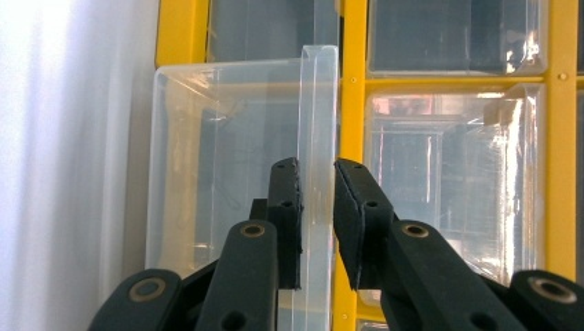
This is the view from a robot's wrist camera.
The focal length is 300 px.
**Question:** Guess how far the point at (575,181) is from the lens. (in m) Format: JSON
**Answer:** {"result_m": 0.135}

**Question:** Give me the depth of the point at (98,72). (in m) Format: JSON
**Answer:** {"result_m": 0.135}

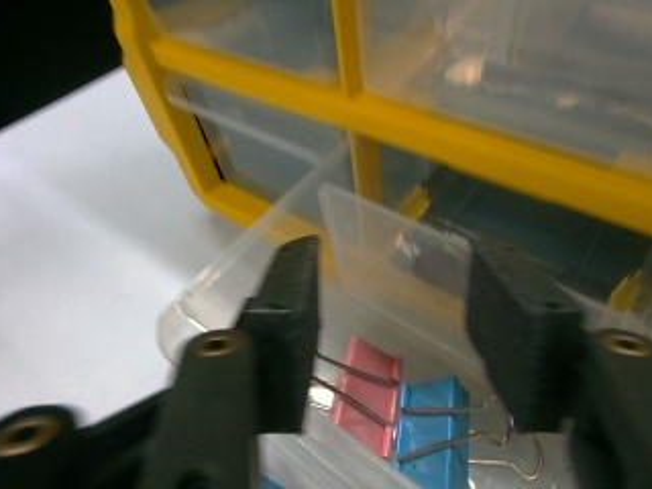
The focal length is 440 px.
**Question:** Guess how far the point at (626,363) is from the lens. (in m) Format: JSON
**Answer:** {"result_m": 0.062}

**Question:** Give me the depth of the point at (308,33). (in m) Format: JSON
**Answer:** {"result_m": 0.161}

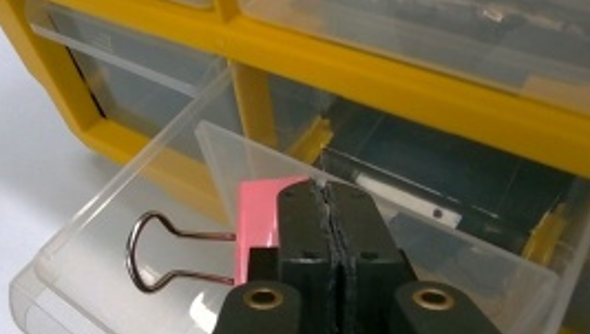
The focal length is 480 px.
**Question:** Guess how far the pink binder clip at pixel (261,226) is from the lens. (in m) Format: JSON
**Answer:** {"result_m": 0.114}

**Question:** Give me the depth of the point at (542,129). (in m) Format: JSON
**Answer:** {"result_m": 0.119}

